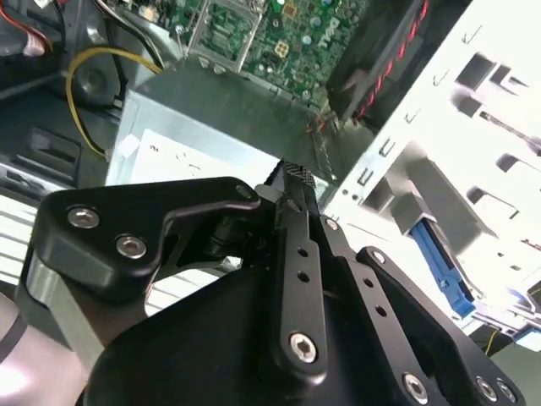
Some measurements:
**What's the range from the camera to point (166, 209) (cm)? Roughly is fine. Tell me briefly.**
From where the picture was taken, point (166, 209) is about 9 cm away.

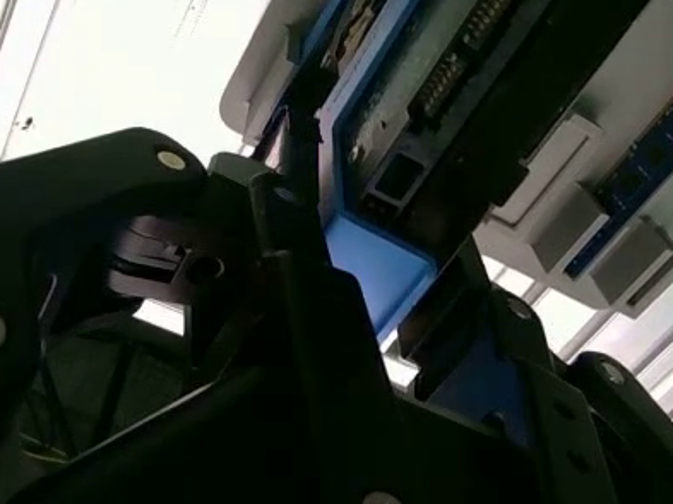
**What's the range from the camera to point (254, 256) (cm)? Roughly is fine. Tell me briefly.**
From where the picture was taken, point (254, 256) is about 11 cm away.

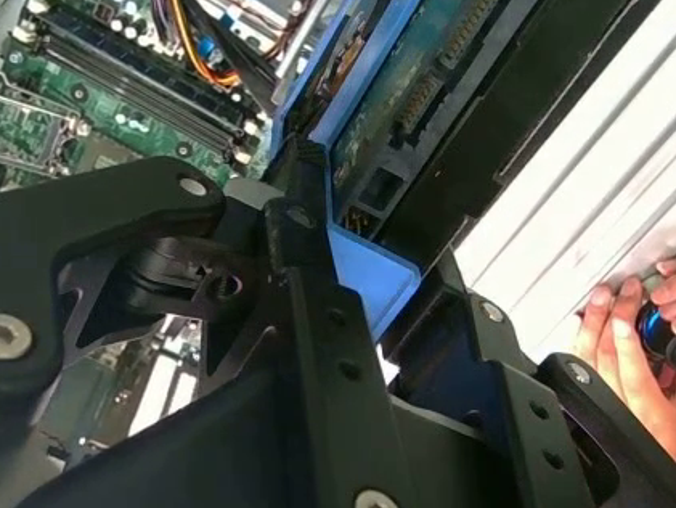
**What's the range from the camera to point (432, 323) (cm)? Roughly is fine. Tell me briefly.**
From where the picture was taken, point (432, 323) is about 13 cm away.

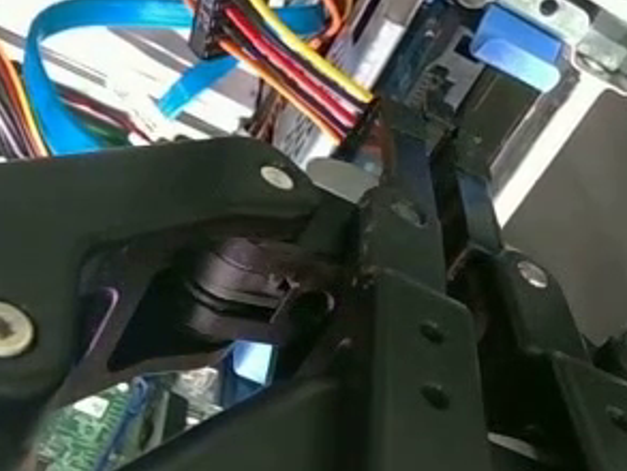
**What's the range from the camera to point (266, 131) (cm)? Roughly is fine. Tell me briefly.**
From where the picture was taken, point (266, 131) is about 26 cm away.

